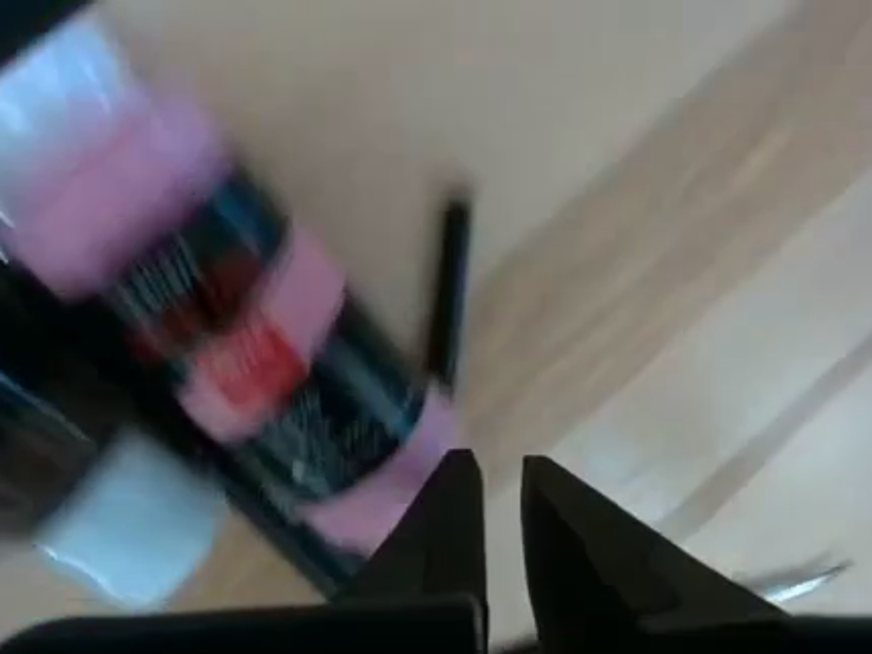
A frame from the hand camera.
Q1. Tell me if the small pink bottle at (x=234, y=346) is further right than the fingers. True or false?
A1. False.

